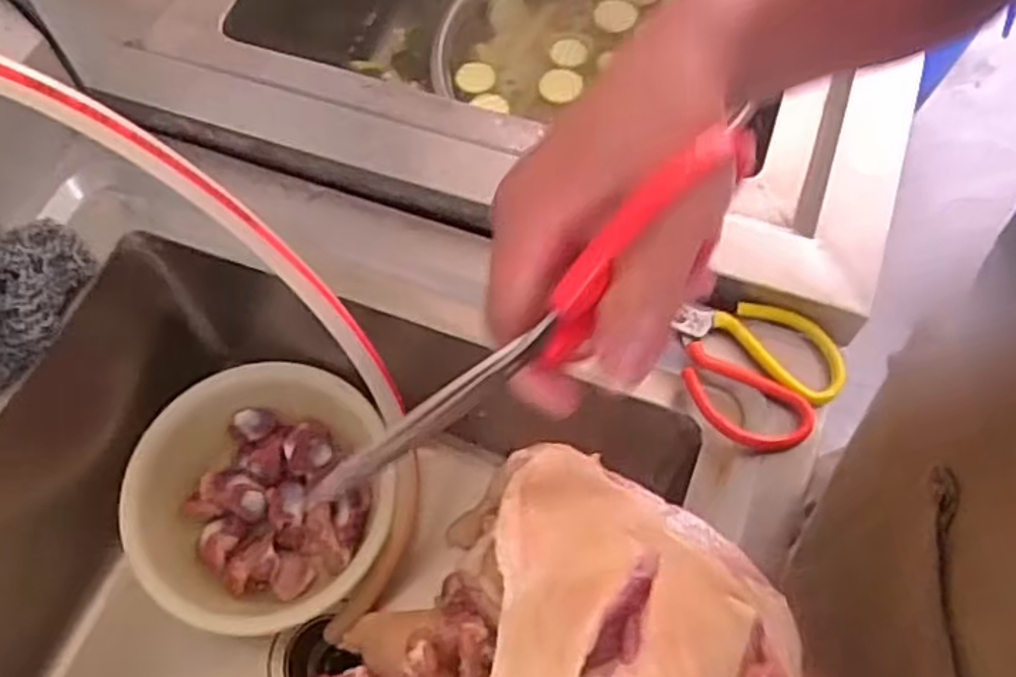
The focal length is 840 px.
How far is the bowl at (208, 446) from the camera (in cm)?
81.2
